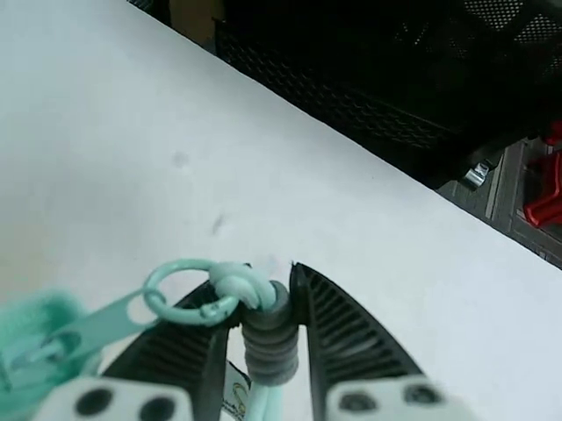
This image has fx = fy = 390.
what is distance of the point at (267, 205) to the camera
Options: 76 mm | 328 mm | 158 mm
328 mm
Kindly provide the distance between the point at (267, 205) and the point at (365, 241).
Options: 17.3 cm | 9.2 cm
9.2 cm
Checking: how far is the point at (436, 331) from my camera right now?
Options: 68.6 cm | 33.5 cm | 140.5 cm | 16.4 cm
33.5 cm
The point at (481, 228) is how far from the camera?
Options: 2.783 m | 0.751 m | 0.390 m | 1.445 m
0.390 m
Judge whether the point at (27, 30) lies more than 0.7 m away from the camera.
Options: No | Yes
No
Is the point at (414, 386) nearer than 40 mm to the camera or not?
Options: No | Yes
No
